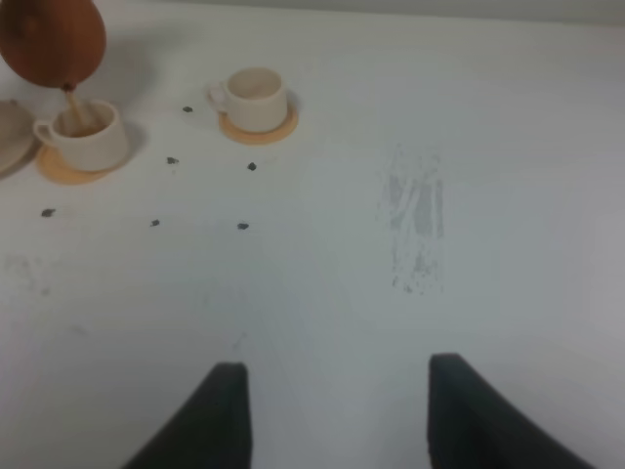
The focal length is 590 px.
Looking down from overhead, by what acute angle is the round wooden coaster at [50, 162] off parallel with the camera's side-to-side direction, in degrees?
17
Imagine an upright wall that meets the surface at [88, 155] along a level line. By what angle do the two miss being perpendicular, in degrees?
83
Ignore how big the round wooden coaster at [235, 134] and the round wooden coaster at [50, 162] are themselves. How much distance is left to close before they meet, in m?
0.095
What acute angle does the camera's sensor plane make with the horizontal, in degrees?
43
